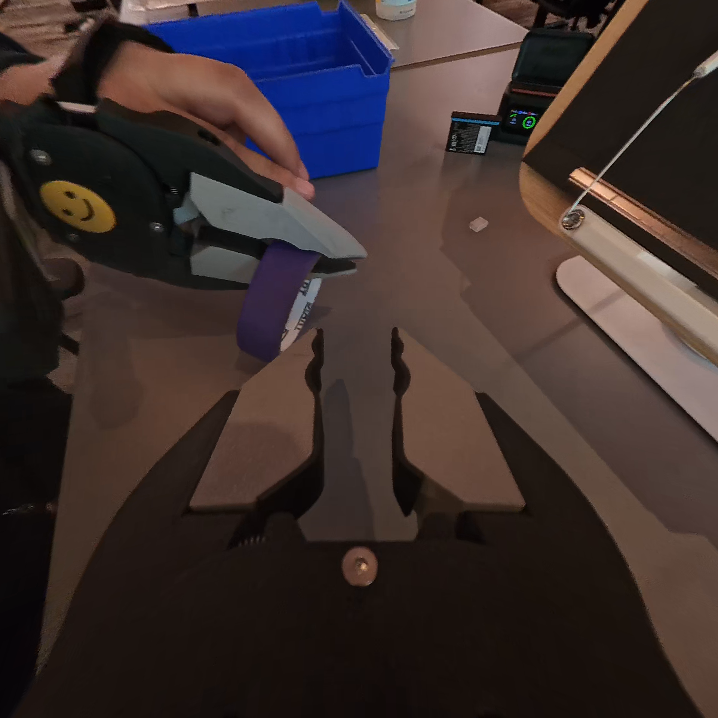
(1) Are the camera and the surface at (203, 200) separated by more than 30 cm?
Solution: No.
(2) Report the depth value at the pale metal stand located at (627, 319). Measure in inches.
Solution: About 9.9 in.
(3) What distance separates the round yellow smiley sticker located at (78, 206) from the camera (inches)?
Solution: About 5.4 in.
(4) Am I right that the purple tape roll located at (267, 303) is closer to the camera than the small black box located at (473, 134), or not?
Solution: Yes.
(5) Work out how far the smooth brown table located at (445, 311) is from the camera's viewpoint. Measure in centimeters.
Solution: About 26.7 cm.
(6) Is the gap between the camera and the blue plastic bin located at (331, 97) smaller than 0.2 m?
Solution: No.
